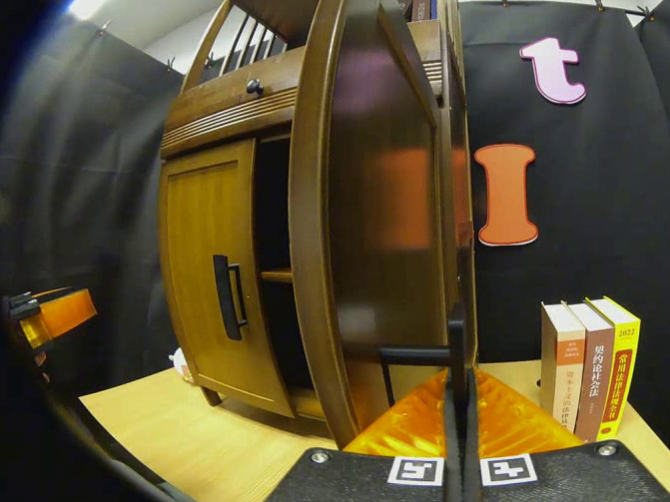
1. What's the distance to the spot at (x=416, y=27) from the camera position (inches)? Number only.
13.3
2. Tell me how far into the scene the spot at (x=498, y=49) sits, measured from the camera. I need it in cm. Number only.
74.4
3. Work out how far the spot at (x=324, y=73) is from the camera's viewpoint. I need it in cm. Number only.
11.8
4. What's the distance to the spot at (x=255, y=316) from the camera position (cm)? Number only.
51.1
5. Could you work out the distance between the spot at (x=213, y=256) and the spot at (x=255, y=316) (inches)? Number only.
4.9
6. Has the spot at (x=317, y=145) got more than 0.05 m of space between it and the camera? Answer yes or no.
yes
